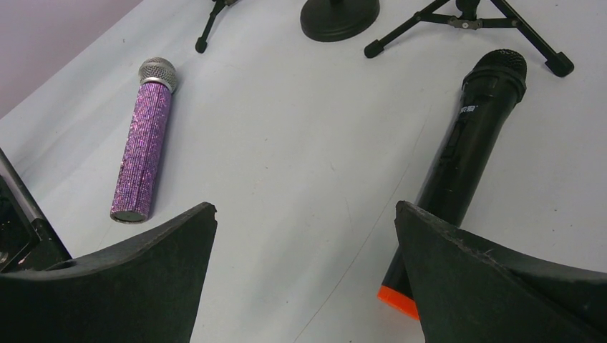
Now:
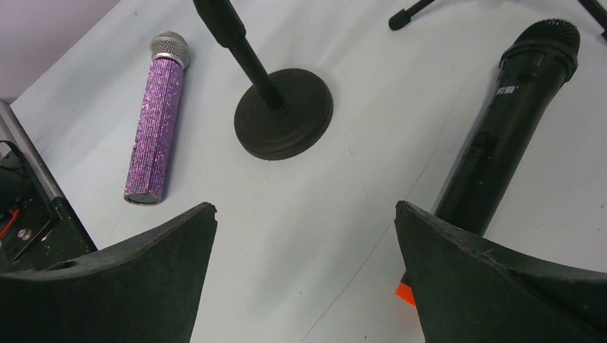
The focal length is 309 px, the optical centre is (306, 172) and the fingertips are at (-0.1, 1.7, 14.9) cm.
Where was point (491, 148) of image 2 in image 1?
[457, 159]
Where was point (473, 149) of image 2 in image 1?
[442, 161]
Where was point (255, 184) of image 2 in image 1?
[242, 199]
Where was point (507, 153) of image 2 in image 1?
[472, 163]
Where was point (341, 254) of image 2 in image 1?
[327, 262]
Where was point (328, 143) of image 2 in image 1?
[311, 160]
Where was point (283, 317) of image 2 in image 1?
[273, 325]
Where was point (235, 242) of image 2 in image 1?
[222, 256]
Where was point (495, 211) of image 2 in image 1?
[464, 217]
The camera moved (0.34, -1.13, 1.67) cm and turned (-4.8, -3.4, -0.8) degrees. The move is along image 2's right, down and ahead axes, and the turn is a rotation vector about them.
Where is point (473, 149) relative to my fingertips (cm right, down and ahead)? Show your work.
In image 1: (442, 161)
Lens distortion: small
Corrected for the turn = (442, 161) rotated by (4.8, 3.4, 0.8) degrees = (466, 136)
Disparity in y = 136 - 149 = -13 px
Pixels from centre = 136 - 172 = -36 px
Depth = (focal length * move down - pixels from centre * move ahead) / disparity = (309 * (-1.13) - (-36) * 1.67) / (-13) = (-349.17 - (-60.12)) / (-13) = -289.05 / (-13) = 22.2 cm
Right of the camera = (x - centre x) * depth / focal length = (473 - 306) * 22.2 / 309 = 12.0 cm
Down from the camera = (y - centre y) * depth / focal length = (149 - 172) * 22.2 / 309 = -1.7 cm
Offset = (right, down, depth) - fingertips = (12.0, -1.7, 22.2) - (-0.1, 1.7, 14.9) = (12.1, -3.4, 7.3) cm
Between the fingers? no
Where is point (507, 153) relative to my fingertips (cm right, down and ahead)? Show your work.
In image 1: (472, 163)
Lens distortion: small
Corrected for the turn = (472, 163) rotated by (4.8, 3.4, 0.8) degrees = (498, 139)
Disparity in y = 139 - 153 = -14 px
Pixels from centre = 139 - 172 = -33 px
Depth = (focal length * move down - pixels from centre * move ahead) / disparity = (309 * (-1.13) - (-33) * 1.67) / (-14) = (-349.17 - (-55.11)) / (-14) = -294.06 / (-14) = 21.0 cm
Right of the camera: about 13.9 cm
Down from the camera: about -1.3 cm
Offset = (right, down, depth) - fingertips = (13.9, -1.3, 21.0) - (-0.1, 1.7, 14.9) = (14.0, -3.0, 6.1) cm
Between the fingers? no
